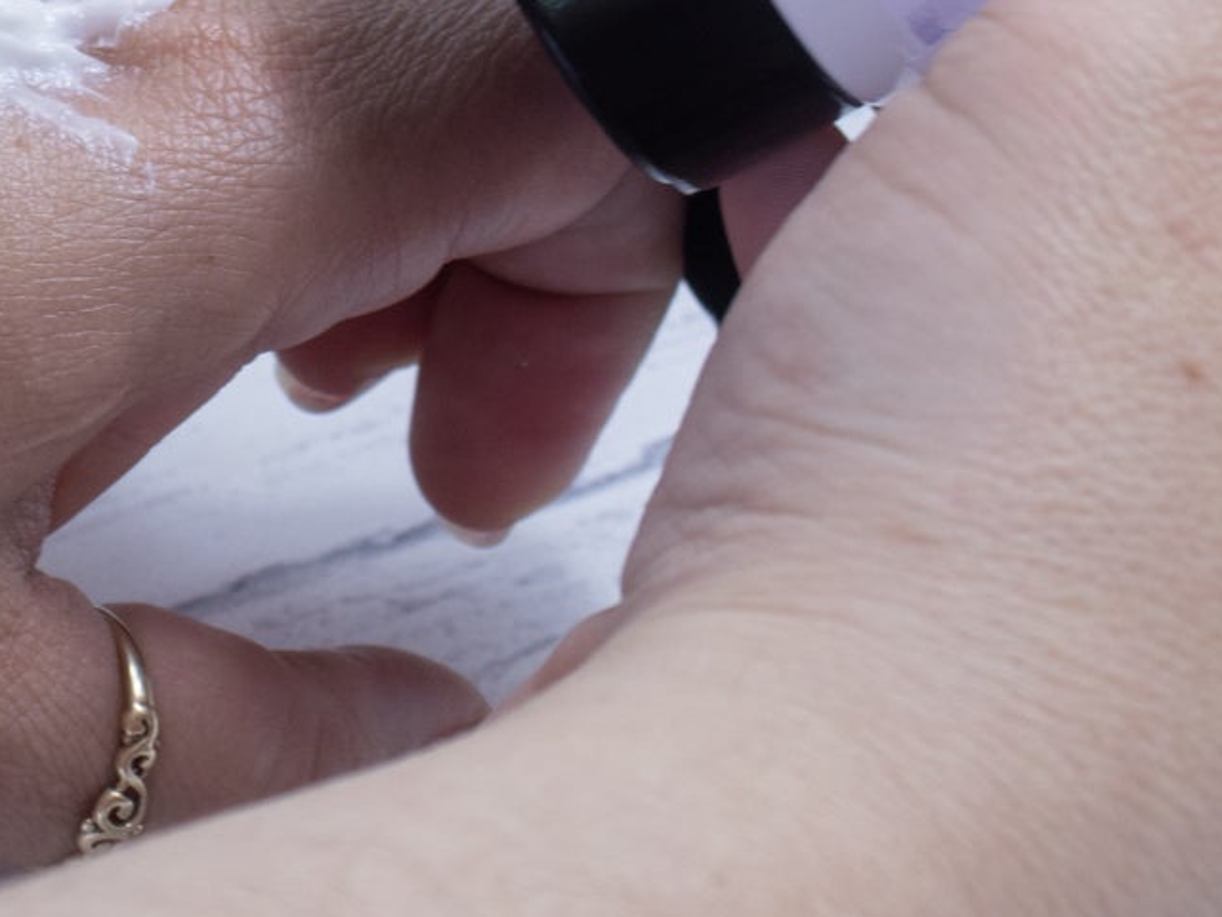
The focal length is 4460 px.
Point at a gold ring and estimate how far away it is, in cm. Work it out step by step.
Position in the image: (130, 749)
Opposite edges: (115, 847), (134, 631)
Size in the image = √((134 − 115)² + (847 − 631)²) = 217 px
Real size ≈ 1.7 cm
Depth = focal length × real size ÷ size in the image = 4460 × 1.7 ÷ 217 = 34.9 cm
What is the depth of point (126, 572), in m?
0.400
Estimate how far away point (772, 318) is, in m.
0.313
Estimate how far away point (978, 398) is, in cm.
30.1
